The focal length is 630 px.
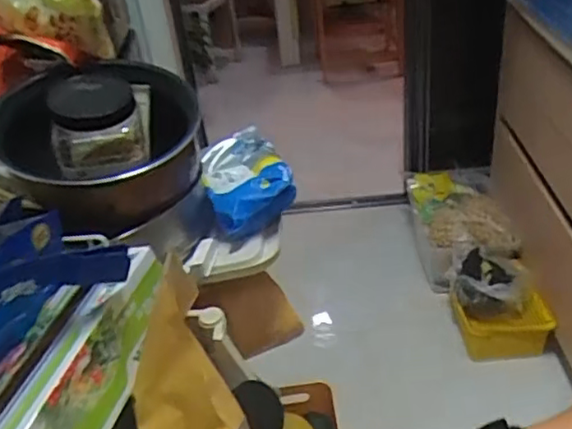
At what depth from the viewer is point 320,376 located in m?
1.599

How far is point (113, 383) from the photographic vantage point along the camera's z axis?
21.31 inches

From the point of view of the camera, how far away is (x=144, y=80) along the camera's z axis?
0.739 metres

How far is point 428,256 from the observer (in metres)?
1.661

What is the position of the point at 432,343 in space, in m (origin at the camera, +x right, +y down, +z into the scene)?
(0.392, 0.346, 1.661)

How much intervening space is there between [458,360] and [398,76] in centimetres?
157.7

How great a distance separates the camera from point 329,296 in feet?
6.968

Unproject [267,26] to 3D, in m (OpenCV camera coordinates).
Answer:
(-0.071, -0.728, 2.446)

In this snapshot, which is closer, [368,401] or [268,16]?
[368,401]

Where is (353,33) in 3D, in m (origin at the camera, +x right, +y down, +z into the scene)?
(0.246, -0.658, 2.271)

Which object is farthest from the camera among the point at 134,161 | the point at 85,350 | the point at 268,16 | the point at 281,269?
the point at 268,16

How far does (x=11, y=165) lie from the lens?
0.650 m

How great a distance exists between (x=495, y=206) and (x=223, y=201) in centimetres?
116.3

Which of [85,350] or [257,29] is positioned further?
[257,29]

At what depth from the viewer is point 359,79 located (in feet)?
8.196

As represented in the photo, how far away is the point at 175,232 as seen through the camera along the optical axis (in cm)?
74.7

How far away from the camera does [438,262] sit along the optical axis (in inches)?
64.68

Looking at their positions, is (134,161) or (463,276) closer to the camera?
(134,161)

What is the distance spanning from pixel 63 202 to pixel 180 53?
3.927 feet

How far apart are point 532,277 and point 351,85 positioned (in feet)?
3.990

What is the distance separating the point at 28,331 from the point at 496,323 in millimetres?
1236

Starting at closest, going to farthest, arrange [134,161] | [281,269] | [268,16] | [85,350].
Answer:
[85,350] < [134,161] < [281,269] < [268,16]

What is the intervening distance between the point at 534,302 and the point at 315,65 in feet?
4.090
